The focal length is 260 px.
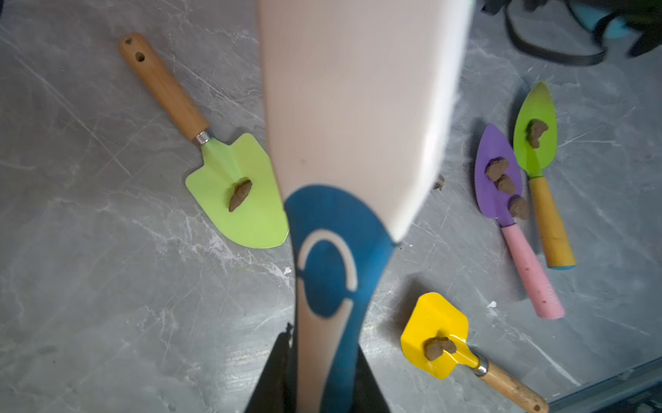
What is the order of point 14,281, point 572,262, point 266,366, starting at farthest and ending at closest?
point 572,262, point 14,281, point 266,366

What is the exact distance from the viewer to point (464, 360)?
0.29 meters

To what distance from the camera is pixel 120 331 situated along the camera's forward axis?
20.6cm

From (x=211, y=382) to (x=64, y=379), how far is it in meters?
0.11

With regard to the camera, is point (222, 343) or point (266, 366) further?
point (222, 343)

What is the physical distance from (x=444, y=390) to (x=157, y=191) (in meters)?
0.35

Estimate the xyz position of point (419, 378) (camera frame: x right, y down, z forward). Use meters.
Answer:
(0.094, 0.173, 0.286)

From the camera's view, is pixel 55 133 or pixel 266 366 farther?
pixel 55 133

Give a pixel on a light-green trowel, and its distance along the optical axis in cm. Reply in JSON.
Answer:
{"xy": [259, 219], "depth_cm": 23.5}

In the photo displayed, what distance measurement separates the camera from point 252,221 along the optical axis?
23.3 centimetres

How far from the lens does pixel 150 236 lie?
21.3cm

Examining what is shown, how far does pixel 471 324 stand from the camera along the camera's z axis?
0.31 metres

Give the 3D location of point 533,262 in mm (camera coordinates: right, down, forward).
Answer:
(228, 59, 303)

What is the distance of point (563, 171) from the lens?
1.179 feet

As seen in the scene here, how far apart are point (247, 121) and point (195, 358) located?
0.670ft

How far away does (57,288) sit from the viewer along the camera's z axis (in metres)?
0.19

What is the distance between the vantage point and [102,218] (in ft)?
0.67

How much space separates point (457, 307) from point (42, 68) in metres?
0.44

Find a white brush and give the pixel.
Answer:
(356, 95)
